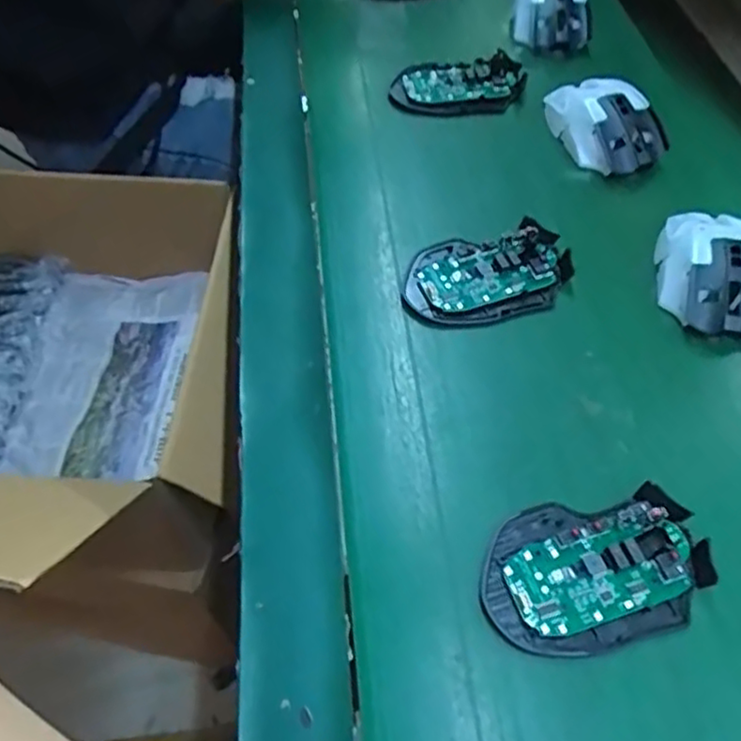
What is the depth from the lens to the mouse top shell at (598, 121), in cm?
53.6
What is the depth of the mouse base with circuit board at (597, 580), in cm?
33.0
